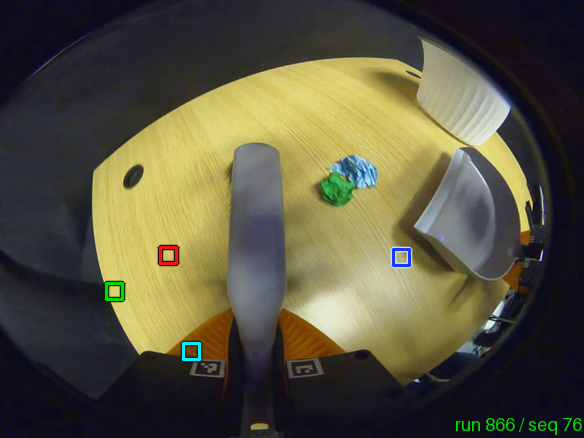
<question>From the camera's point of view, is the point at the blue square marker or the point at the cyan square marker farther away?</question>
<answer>point at the blue square marker</answer>
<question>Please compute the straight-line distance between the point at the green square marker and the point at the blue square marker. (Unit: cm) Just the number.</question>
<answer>44.8</answer>
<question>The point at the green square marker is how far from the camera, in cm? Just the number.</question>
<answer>19.8</answer>
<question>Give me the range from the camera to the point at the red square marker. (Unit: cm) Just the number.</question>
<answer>22.0</answer>
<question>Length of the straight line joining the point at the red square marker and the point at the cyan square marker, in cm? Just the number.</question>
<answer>19.5</answer>
